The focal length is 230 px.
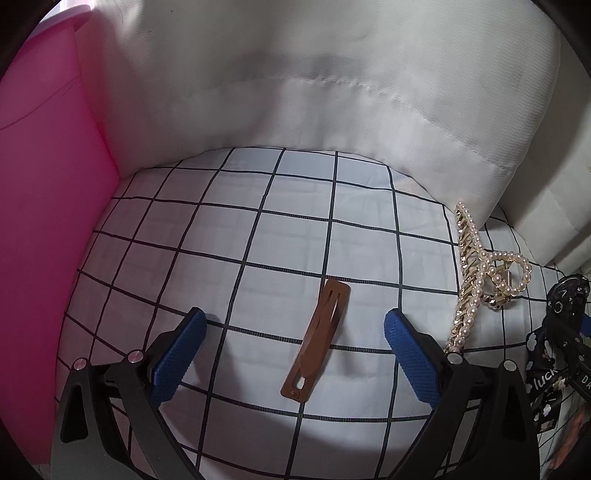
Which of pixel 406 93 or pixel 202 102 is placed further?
pixel 202 102

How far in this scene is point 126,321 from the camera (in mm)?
106

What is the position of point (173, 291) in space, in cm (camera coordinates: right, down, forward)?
(-7.2, 2.8, 11.8)

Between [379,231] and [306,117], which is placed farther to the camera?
[306,117]

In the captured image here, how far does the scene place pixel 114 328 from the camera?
0.102 meters

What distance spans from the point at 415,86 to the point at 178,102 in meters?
0.168

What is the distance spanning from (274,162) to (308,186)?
0.039m

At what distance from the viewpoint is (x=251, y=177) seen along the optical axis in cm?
16.7

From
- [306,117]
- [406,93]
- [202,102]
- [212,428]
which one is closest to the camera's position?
[212,428]

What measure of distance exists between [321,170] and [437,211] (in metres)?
0.099

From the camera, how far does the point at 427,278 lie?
0.407 feet

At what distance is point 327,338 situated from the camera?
0.340ft

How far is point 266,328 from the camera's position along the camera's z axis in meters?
0.110

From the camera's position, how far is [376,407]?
87mm

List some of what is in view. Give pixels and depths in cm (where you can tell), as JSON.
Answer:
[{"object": "white checked cloth", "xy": [259, 236], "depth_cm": 13.9}, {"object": "pink box", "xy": [44, 185]}, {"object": "brown flat hair clip", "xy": [318, 340], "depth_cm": 10.3}]

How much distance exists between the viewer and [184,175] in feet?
0.558

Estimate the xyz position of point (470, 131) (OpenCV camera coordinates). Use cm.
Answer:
(10.1, -6.5, 9.0)

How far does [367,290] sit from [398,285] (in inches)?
0.78
